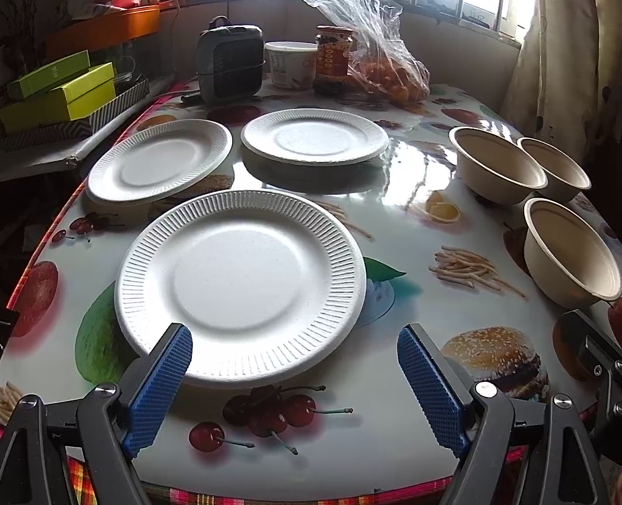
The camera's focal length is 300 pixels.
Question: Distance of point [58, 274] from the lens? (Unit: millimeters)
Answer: 193 millimeters

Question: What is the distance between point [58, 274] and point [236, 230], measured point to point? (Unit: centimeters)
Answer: 16.7 centimeters

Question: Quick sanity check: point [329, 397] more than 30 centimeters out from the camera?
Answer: no

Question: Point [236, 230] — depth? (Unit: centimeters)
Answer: 24.0 centimeters

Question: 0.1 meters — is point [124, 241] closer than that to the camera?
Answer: no

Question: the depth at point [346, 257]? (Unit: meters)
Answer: 0.216 meters

